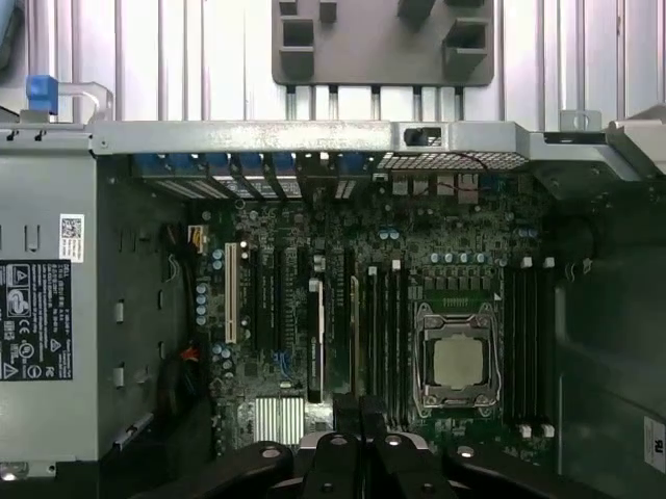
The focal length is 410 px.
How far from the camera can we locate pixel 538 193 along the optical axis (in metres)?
0.372

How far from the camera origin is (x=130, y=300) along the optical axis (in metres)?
0.257

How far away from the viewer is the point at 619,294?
289mm

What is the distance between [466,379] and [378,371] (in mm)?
78

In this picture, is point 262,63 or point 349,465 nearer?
point 349,465

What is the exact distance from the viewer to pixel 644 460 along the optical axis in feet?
0.877

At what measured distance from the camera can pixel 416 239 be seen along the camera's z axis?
1.209 feet

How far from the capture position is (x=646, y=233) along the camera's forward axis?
0.853ft

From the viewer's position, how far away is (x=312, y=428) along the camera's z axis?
0.359m

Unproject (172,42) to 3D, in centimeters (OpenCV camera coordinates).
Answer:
(-14.9, -20.0, 38.2)

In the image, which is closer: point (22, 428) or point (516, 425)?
point (22, 428)

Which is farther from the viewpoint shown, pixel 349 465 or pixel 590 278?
pixel 590 278

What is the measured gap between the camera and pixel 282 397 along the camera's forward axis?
0.363 metres

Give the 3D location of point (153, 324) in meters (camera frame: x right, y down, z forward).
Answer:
(-0.127, 0.050, 0.293)

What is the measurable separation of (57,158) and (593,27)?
1.533ft

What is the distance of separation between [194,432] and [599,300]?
320 millimetres

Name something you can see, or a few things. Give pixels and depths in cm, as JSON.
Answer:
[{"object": "socket", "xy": [459, 360], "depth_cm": 36.1}]

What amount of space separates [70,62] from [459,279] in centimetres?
40.9
